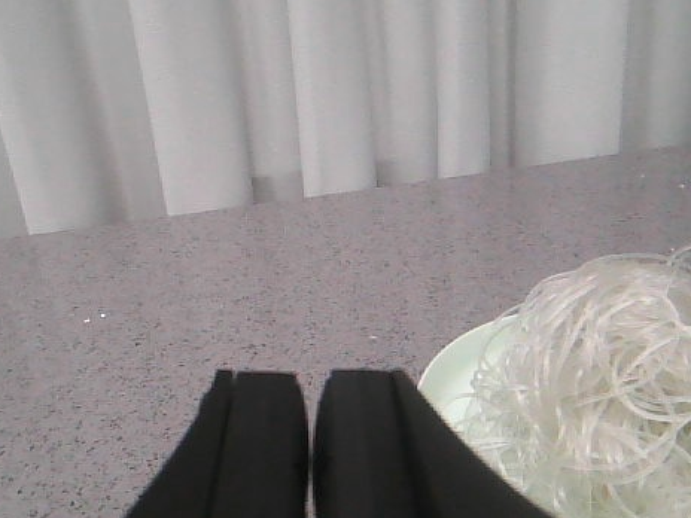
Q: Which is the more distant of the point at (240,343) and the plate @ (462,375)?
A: The point at (240,343).
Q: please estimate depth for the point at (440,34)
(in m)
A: Roughly 0.654 m.
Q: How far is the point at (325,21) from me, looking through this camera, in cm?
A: Roughly 63.5 cm.
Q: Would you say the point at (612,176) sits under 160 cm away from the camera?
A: Yes.
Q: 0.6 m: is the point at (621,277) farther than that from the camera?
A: No.
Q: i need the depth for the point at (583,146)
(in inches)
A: Roughly 28.0 in.
